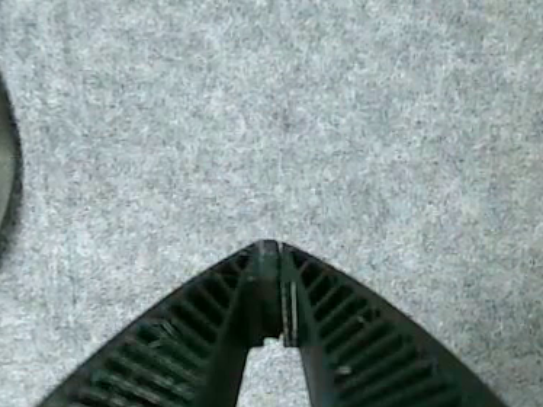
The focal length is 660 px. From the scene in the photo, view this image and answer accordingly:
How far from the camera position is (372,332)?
0.104m

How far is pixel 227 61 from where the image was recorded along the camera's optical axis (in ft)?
0.809

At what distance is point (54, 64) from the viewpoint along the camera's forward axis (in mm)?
251

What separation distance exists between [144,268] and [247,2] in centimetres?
11.5

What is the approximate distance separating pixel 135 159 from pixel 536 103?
0.506 ft

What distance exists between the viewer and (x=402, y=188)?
255 mm

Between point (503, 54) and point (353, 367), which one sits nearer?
point (353, 367)

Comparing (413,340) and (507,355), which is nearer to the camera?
(413,340)

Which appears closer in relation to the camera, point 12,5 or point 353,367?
point 353,367

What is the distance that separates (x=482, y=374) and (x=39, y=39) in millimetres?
220

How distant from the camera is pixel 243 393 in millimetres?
285

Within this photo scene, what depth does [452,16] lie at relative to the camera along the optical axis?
0.232 m

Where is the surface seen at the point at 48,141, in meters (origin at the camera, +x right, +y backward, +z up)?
(-0.086, -0.260, 0.024)

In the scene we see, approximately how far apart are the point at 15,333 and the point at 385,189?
0.541 ft

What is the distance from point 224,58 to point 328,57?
39mm

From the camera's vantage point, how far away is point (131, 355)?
0.101m

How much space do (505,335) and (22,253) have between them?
199mm

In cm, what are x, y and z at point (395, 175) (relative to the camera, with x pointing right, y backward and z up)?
(4.8, -25.3, 1.1)

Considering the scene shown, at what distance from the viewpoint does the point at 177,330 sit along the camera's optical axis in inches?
4.18

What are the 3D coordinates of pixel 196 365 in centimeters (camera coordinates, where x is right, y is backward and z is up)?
(-1.1, -9.8, -2.3)

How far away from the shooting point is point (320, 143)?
253 millimetres
